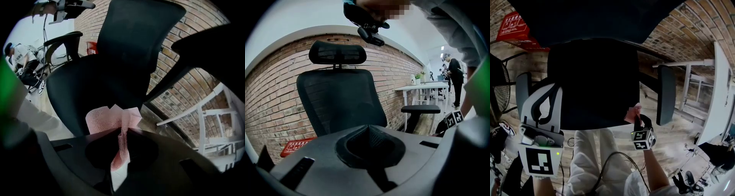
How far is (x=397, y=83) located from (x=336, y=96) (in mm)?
957

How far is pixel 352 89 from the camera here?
41.7 centimetres

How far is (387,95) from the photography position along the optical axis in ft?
2.581

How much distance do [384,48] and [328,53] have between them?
98.4 cm

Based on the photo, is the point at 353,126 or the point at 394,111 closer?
the point at 353,126

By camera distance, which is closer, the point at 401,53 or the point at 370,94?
the point at 370,94

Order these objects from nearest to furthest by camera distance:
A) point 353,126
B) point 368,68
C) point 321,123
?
1. point 321,123
2. point 353,126
3. point 368,68

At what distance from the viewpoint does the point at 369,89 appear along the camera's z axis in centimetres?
49.2

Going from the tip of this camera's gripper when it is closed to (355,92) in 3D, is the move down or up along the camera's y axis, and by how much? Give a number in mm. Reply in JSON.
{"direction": "up", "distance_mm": 81}

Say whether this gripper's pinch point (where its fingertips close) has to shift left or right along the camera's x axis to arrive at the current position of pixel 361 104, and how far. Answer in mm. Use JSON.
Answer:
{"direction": "left", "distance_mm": 51}

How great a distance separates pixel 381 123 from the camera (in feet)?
1.482

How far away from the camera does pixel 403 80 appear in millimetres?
1039

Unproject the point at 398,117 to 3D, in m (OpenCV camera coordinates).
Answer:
(0.529, 0.379, 0.891)

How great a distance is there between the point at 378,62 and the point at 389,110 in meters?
0.712

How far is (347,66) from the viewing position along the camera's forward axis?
0.555 metres

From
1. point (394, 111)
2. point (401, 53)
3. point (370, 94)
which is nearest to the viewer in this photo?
point (370, 94)

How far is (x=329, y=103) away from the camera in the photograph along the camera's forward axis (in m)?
0.313

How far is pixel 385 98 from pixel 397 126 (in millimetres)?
606

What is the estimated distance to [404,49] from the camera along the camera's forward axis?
1.072 metres

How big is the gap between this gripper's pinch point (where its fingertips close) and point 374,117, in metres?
0.346

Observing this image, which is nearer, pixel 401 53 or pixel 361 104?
pixel 361 104

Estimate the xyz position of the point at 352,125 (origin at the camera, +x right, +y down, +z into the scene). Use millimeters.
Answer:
(-94, 189, 338)

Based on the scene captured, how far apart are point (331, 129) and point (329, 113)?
0.097 m

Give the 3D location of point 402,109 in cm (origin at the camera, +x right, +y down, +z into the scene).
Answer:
(26.1, 10.1, 38.8)

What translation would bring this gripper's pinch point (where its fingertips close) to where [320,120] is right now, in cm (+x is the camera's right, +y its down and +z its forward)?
(-26.8, 7.8, 14.3)

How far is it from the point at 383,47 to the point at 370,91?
981 mm
